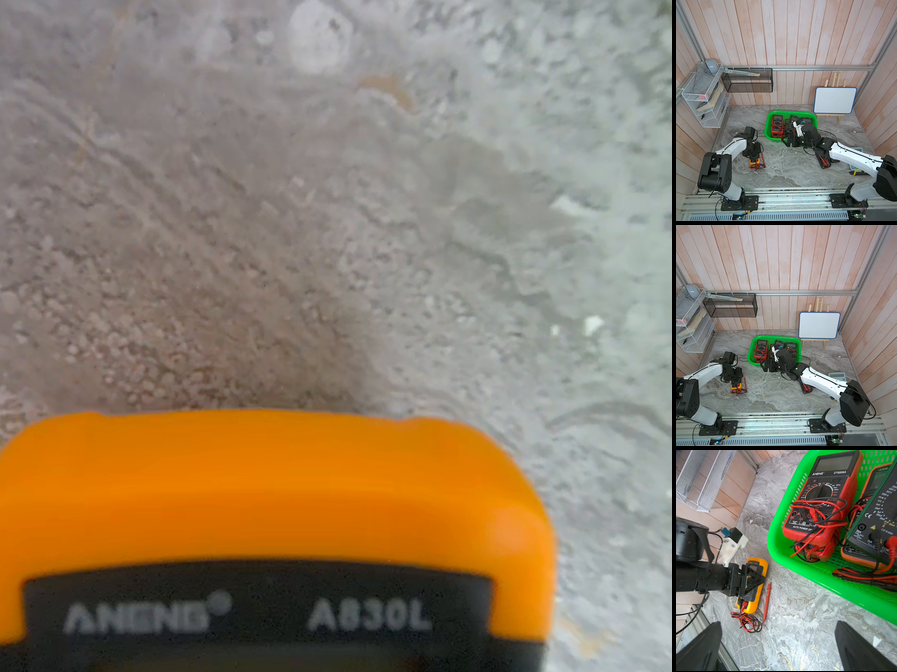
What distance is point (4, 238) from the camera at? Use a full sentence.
The z-distance from the camera to point (4, 238) is 3.2 in.
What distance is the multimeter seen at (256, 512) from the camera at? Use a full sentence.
The z-distance from the camera to the multimeter seen at (256, 512) is 2.3 in.
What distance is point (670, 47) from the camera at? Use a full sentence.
The z-distance from the camera to point (670, 47) is 4.3 in.
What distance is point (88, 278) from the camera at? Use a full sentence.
The z-distance from the camera to point (88, 278) is 3.4 in.
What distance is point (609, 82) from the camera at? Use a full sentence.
The z-distance from the camera to point (609, 82) is 4.2 in.
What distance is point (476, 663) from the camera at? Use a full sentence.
The z-distance from the camera to point (476, 663) is 2.5 in.
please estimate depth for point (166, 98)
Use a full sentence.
From the viewpoint of this photo, point (166, 98) is 3.4 in away.
